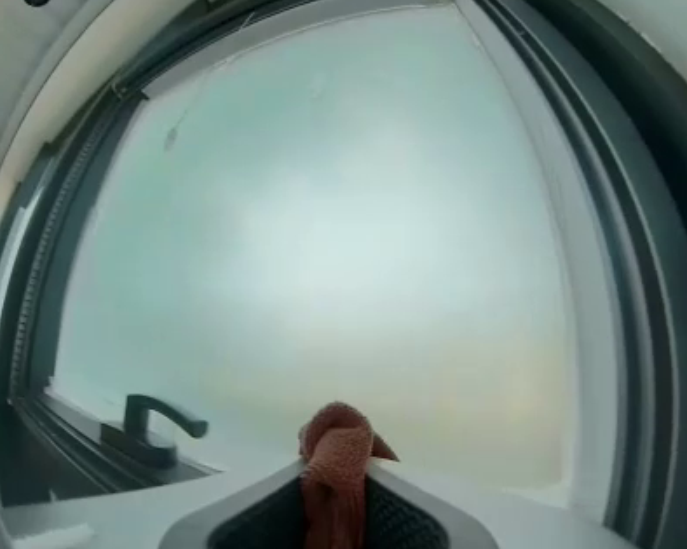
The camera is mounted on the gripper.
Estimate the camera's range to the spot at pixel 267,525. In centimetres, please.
5.2 centimetres.

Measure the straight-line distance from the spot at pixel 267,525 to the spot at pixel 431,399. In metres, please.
0.145 metres.

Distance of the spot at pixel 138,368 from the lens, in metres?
0.253 metres.

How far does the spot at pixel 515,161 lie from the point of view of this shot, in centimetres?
22.3 centimetres.

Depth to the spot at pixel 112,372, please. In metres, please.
0.268 metres.

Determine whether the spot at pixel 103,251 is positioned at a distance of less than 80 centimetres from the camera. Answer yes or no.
Yes.

